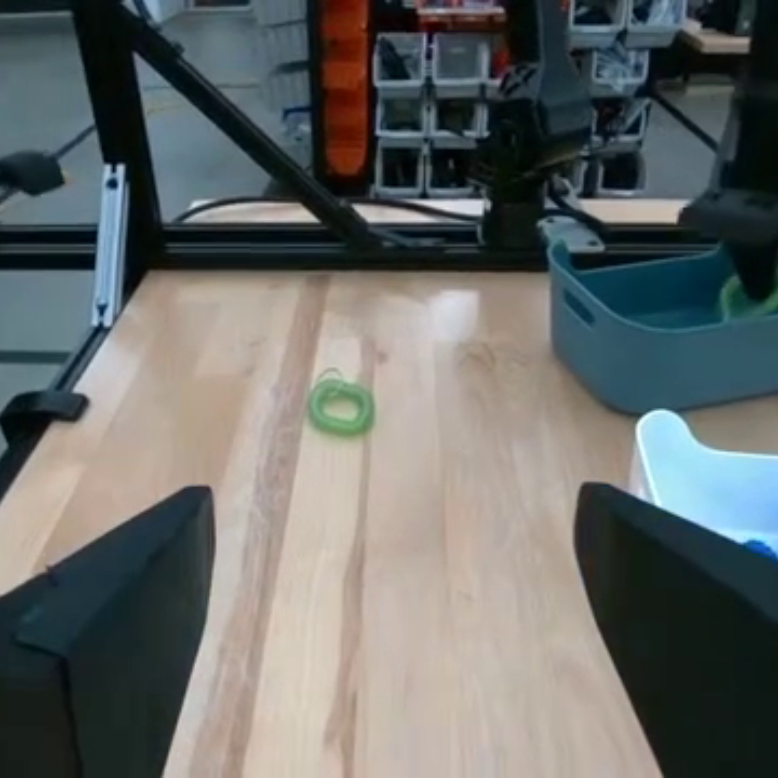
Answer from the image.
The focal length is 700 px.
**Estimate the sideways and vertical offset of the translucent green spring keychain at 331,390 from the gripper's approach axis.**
left by 0.5 cm, then down by 12.6 cm

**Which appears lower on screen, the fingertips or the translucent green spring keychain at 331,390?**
the fingertips

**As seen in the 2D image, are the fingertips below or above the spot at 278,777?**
above

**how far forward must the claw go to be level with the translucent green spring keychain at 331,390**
about 39.7 cm

